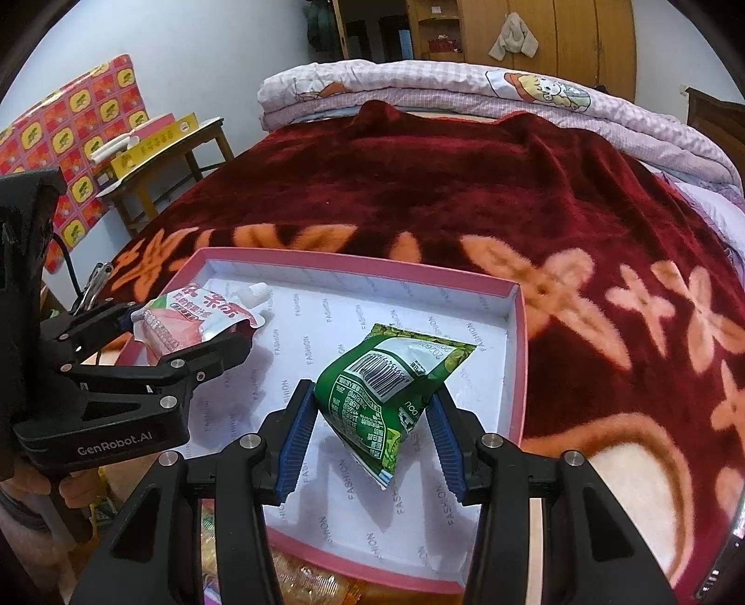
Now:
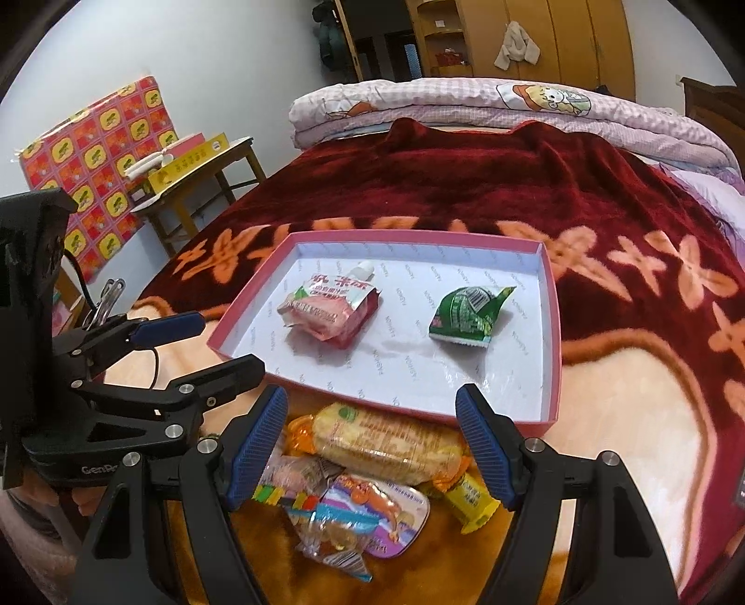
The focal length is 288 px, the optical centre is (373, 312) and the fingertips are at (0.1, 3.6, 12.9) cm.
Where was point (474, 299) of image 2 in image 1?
[381, 381]
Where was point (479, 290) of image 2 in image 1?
[394, 362]
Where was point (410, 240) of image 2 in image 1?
[331, 267]
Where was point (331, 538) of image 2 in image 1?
out of view
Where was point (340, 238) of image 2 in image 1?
[251, 257]
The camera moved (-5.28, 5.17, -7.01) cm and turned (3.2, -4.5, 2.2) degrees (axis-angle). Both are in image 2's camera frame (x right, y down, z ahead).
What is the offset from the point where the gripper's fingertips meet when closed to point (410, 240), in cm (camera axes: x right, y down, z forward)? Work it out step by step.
Match in image 1: (331, 267)
Lens distortion: small
With the camera's turn undone = (331, 267) rotated by (-3.2, 4.5, -2.2) degrees = (353, 285)
Parallax in x = 353 - 410 = -57 px
Pixels from centre = 353 - 373 = -20 px
Depth = (focal length × move right - pixels from centre × move ahead) / parallax = (288 × (-5.28) - (-20) × (-7.01)) / (-57) = (-1520.64 - 140.2) / (-57) = -1660.84 / (-57) = 29.1 cm
Right of the camera ≈ 3.8 cm
Down from the camera ≈ -7.5 cm
From the fingertips = (right, down, depth) - fingertips = (3.8, -7.5, 29.1) - (0.1, 3.6, 12.9) = (3.7, -11.1, 16.2) cm
Between the fingers? no
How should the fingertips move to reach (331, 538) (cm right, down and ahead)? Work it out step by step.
Match in image 1: out of view, so can't triangulate
Depth by eye ≈ 10.8 cm
Right of the camera ≈ -2.1 cm
Down from the camera ≈ 11.1 cm
From the fingertips = (right, down, depth) - fingertips = (-2.1, 11.1, 10.8) - (0.1, 3.6, 12.9) = (-2.2, 7.5, -2.1) cm
Between the fingers? no
